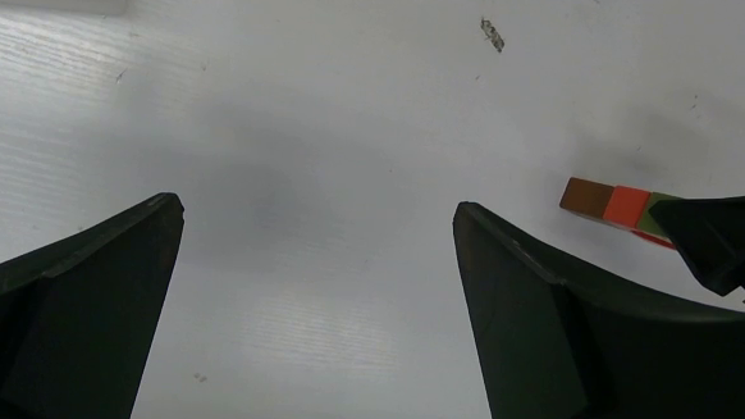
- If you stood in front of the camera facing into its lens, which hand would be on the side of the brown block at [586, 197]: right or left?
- left
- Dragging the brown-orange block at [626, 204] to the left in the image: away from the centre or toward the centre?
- toward the centre
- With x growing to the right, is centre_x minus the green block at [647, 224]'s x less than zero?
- yes
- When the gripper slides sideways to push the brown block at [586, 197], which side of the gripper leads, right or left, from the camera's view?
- right
